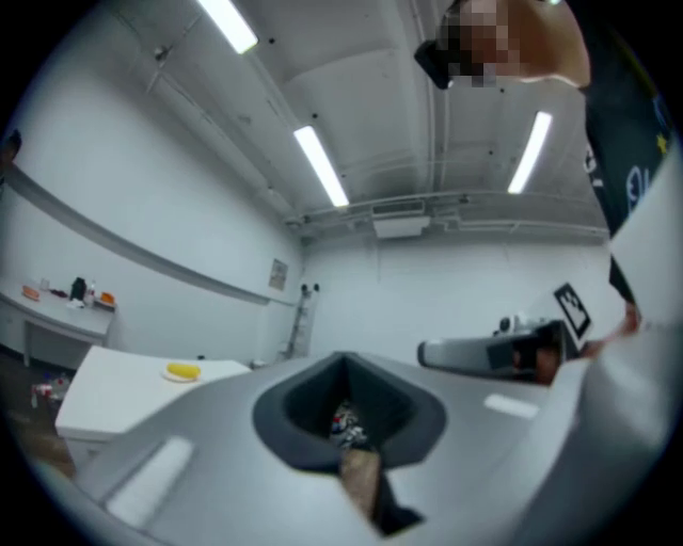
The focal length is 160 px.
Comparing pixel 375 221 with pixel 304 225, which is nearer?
pixel 375 221

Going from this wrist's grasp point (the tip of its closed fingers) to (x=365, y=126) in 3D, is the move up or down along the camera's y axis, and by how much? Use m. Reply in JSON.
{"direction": "up", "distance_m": 1.971}

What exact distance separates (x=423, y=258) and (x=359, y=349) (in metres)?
2.069

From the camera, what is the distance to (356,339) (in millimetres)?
2779

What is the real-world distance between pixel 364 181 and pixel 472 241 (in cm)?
239.4

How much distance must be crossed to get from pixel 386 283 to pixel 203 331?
3009 mm

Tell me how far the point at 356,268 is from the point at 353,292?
51.3cm

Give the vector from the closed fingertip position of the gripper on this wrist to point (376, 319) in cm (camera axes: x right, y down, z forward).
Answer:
(57.9, 76.4, 268.8)

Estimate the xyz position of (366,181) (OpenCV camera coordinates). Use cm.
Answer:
(40.3, -161.9, 257.3)

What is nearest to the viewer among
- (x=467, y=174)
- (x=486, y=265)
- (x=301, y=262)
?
(x=467, y=174)

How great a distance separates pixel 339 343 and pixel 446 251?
8.846 ft

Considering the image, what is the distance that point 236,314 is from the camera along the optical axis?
7.056 ft

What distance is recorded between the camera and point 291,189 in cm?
261.7

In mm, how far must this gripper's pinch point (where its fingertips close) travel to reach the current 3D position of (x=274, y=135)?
2636

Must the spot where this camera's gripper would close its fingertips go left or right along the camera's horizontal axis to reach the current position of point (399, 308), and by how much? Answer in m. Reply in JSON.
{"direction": "right", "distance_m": 0.987}

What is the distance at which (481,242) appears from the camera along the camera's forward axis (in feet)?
8.486

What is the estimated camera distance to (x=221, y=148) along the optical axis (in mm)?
1543

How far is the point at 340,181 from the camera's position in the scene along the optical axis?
1924 millimetres

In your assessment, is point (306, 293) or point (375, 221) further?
point (306, 293)

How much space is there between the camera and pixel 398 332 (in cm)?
260.4

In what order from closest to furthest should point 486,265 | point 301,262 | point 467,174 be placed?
point 467,174
point 486,265
point 301,262

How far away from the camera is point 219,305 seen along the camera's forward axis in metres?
1.900

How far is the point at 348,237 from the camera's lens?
3.563 metres

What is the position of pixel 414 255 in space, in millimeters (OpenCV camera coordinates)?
(1379, -363, 2958)

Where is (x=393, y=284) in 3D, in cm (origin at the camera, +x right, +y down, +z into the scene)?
(92.6, 19.0, 291.2)

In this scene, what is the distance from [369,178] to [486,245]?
259.8 cm

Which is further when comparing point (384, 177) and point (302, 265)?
point (302, 265)
